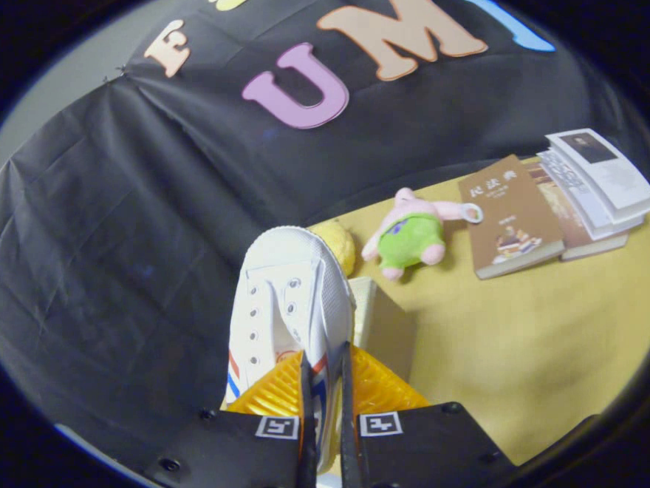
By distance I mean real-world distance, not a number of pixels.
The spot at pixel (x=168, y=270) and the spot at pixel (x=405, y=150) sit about 0.971 m from each other.
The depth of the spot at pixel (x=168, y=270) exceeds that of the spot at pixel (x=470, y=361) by 0.501 m.
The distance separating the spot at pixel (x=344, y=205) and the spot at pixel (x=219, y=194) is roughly 0.538 m.
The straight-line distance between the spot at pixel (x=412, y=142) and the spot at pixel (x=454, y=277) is 0.529 m.
